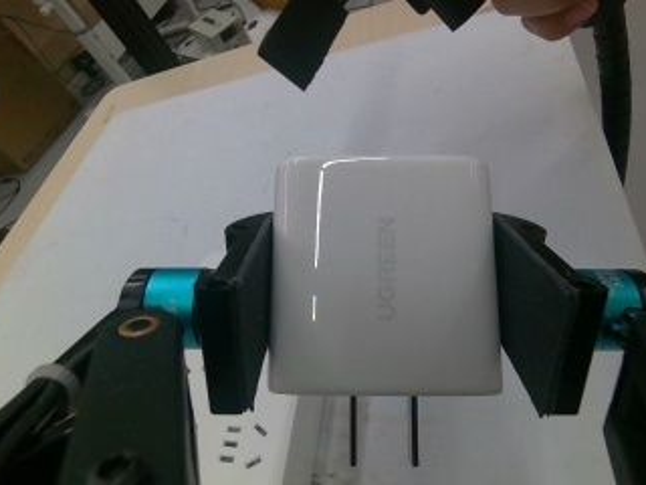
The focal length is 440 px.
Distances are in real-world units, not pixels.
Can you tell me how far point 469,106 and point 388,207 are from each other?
0.263 metres

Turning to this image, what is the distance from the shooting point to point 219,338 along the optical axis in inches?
2.97

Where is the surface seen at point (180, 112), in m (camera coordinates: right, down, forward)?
(-0.157, -0.144, 0.490)

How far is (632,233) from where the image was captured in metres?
0.218

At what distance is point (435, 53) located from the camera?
376 mm

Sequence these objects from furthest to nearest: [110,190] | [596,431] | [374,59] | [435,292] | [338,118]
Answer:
[110,190]
[374,59]
[338,118]
[596,431]
[435,292]

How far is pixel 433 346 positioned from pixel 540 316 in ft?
0.072

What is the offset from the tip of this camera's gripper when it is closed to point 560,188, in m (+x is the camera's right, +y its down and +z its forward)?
(0.124, -0.039, 0.137)

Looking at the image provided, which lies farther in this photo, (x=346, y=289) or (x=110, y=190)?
(x=110, y=190)

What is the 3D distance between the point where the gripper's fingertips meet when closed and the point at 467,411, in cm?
12.4

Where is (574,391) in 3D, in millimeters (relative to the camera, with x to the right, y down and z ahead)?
(43, 26, 73)

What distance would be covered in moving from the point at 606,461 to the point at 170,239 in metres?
0.317

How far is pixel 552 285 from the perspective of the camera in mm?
72

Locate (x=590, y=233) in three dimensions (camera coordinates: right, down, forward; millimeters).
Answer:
(143, -5, 227)

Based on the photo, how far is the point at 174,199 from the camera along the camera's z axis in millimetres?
393

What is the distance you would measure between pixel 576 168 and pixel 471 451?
0.173 metres

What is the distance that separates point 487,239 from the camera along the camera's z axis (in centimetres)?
9.3

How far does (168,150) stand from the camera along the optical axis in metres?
0.448

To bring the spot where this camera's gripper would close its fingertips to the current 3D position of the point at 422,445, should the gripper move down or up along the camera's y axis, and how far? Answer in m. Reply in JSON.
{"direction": "down", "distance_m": 0.086}

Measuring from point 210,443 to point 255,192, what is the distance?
199mm

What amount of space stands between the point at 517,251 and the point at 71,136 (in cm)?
265.3

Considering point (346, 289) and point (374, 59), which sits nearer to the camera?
point (346, 289)

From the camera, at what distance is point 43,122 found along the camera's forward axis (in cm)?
233.7

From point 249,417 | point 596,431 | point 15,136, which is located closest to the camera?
point 596,431

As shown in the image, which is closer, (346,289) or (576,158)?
(346,289)

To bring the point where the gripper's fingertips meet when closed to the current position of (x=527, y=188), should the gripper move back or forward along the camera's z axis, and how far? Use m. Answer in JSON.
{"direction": "forward", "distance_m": 0.145}

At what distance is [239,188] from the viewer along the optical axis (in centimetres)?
36.6
